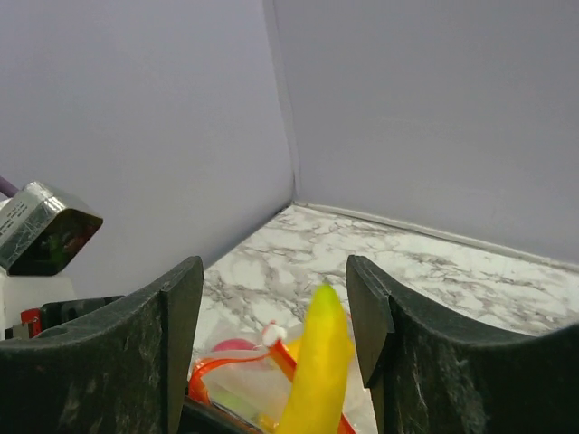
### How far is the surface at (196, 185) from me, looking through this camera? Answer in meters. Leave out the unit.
0.712

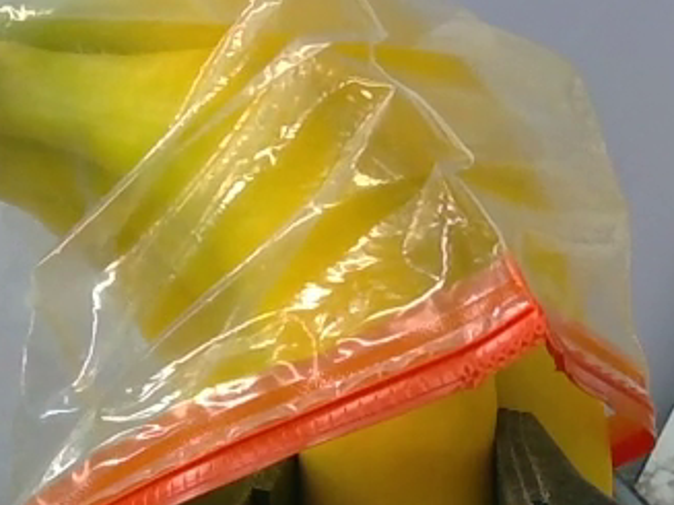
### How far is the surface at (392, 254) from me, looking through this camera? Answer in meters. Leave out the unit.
0.121

